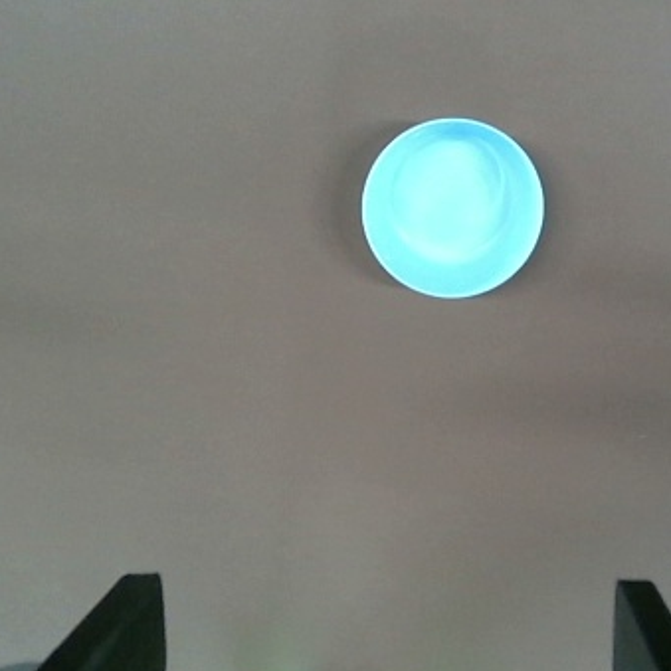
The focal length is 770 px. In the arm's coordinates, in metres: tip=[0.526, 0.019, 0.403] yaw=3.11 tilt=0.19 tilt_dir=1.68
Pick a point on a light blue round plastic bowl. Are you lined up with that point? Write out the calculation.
Light blue round plastic bowl: pixel (452, 196)
Spot straight below the gripper: (409, 231)
Error right in the picture ~ 0.031 m
Error up in the picture ~ 0.024 m
Picture right, in the arm's axes = (cos(yaw), sin(yaw)) = (cos(3.11), sin(3.11)) = (-1.000, 0.032)
Picture up, in the arm's axes = (-sin(yaw), cos(yaw)) = (-0.032, -1.000)
Move = error right * picture right + error up * picture up = 0.031 * (-1.000, 0.032) + 0.024 * (-0.032, -1.000) = (-0.032, -0.023) m
New position = tip + move = (0.526, 0.019) + (-0.032, -0.023) = (0.494, -0.004) m
Distance to move = sqrt((-0.032)**2 + (-0.023)**2) = 0.039 m
Lined up (within 0.02 m)? 0.039 >= 0.02, so no
